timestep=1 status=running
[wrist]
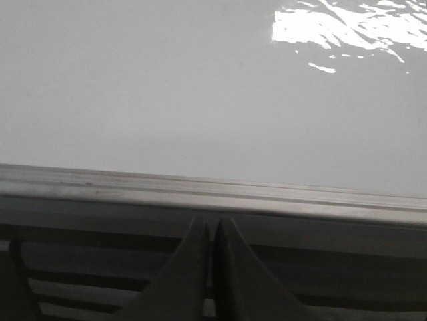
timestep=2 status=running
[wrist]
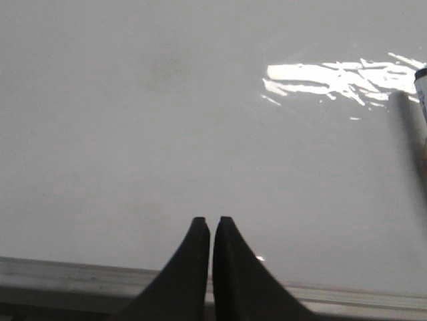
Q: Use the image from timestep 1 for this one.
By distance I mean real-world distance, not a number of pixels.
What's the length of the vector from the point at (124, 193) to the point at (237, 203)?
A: 6.6 centimeters.
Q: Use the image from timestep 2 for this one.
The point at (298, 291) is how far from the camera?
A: 22.7 centimeters.
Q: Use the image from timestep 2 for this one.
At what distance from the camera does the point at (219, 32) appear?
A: 28.0 centimeters.
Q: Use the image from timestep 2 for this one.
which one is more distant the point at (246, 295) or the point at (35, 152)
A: The point at (35, 152).
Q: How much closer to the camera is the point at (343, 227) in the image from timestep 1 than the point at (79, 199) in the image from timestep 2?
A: 6.6 centimeters.
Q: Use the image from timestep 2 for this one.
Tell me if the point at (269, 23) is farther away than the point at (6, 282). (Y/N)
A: Y.
